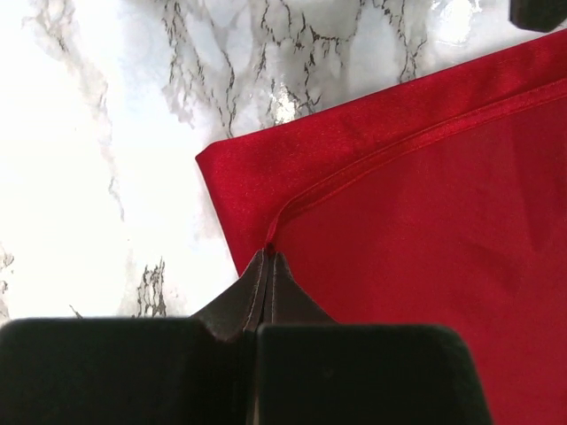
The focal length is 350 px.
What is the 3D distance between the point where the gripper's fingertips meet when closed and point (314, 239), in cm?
3.1

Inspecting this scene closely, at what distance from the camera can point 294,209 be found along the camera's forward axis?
168 mm

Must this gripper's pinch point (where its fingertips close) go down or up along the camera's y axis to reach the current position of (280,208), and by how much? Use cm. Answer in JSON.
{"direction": "up", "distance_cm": 2.3}

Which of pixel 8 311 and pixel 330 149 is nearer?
pixel 330 149

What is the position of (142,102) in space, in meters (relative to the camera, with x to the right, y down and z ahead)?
(-0.071, -0.056, 0.170)

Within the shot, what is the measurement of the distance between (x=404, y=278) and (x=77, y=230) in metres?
0.171

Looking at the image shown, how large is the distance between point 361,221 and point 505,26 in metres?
0.114

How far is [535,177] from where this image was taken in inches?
6.46

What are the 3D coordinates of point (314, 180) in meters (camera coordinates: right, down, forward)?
(0.014, -0.017, 0.166)

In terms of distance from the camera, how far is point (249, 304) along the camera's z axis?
3.49 inches

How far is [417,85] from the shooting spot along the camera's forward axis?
0.527 ft

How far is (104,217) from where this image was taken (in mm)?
179

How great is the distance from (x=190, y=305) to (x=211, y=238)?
0.128 feet

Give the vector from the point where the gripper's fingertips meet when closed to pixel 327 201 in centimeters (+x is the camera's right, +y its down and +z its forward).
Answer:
(2.6, -2.6, 1.9)

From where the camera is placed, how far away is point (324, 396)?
0.095 feet

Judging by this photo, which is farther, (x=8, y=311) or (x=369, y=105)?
(x=8, y=311)

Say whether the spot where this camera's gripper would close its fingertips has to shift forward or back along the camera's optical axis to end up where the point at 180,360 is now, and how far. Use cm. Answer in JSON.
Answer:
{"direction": "back", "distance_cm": 11.4}

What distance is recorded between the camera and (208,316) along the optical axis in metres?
0.080

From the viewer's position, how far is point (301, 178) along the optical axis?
16.6cm

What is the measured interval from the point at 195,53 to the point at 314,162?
0.255ft

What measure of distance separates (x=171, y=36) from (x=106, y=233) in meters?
0.104

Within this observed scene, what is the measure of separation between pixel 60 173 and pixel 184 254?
0.076 metres

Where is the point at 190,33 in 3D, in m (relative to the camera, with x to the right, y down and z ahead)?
(-0.046, -0.088, 0.165)

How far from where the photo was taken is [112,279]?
184mm
